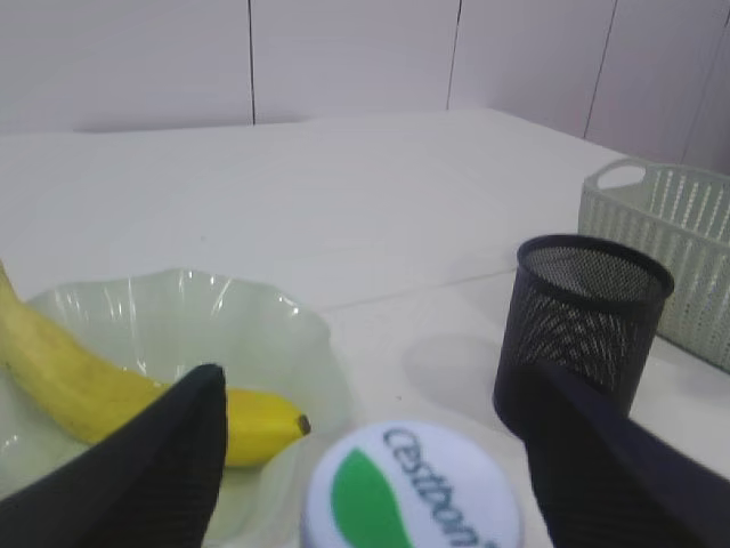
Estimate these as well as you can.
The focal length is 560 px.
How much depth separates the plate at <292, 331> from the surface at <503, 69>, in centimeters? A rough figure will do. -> 76
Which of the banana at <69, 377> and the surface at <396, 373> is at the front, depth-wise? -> banana at <69, 377>
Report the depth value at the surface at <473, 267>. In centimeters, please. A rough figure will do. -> 53
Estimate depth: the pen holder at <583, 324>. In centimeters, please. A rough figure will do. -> 29
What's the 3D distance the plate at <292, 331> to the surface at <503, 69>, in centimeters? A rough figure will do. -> 92
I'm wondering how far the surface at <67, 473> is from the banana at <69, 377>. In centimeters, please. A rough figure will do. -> 25
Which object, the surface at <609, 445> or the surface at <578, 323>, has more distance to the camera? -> surface at <578, 323>
